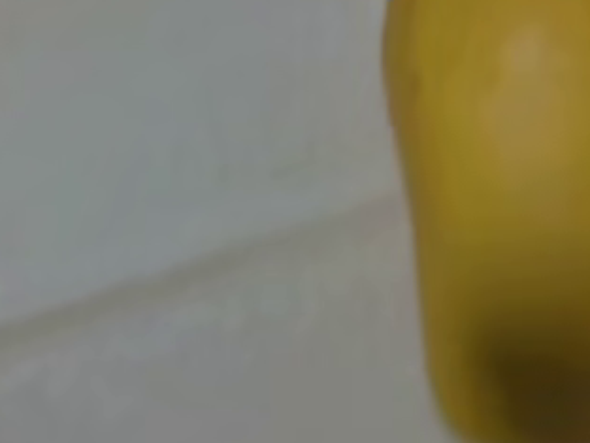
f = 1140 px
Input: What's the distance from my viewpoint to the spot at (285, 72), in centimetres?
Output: 24.7 cm
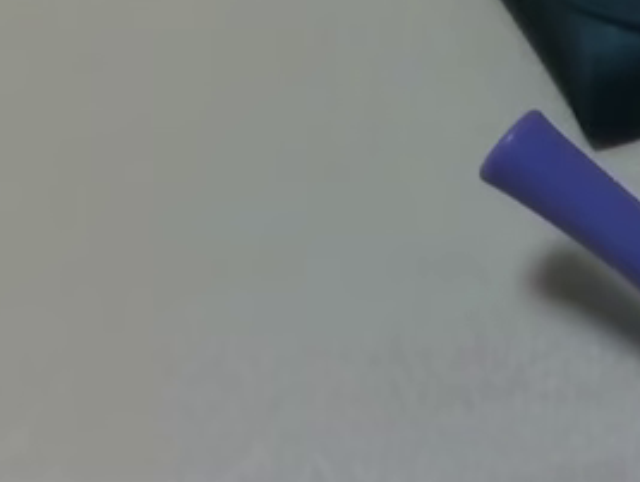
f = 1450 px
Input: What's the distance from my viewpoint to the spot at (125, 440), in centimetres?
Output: 40.2 cm
